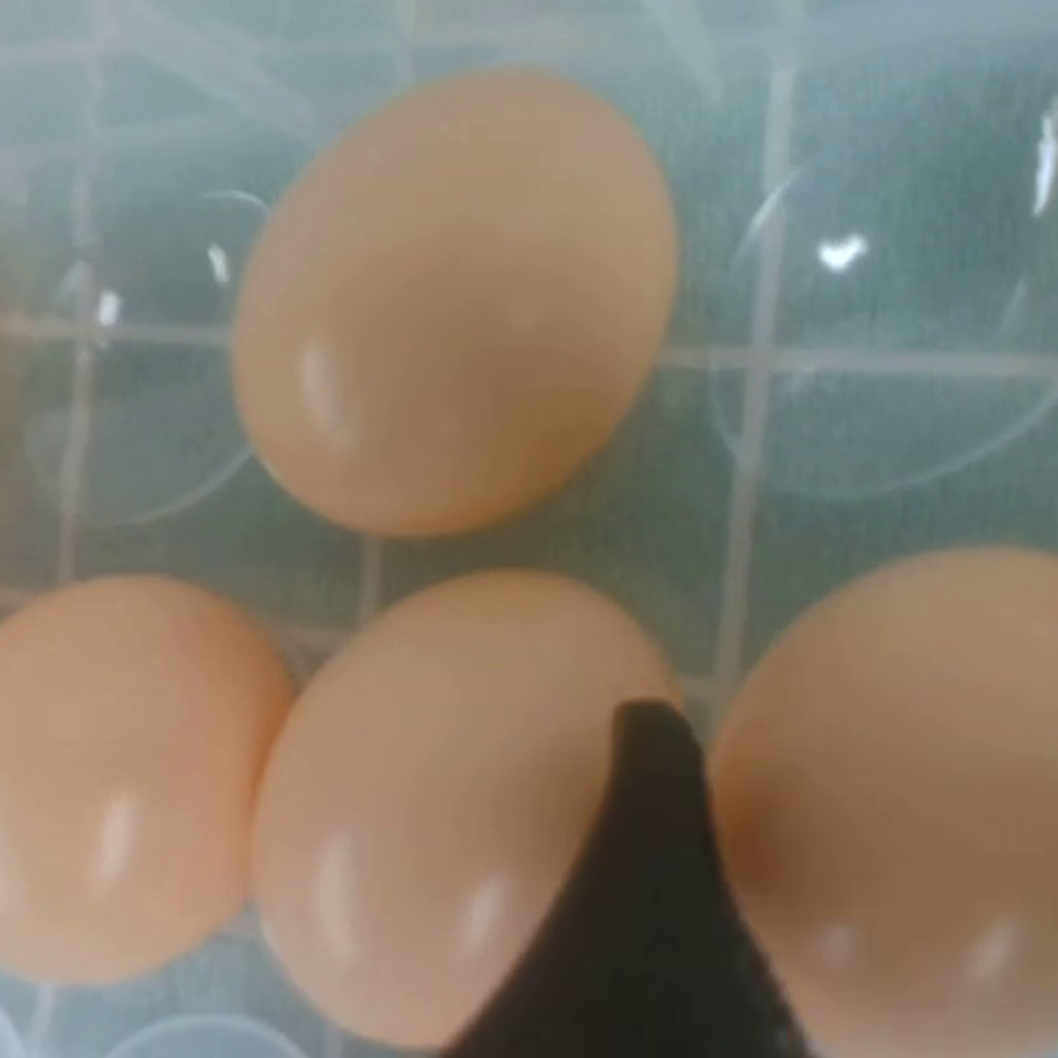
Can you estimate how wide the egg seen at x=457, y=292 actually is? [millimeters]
Approximately 52 mm
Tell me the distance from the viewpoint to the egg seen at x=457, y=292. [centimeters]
Approximately 13.1 cm
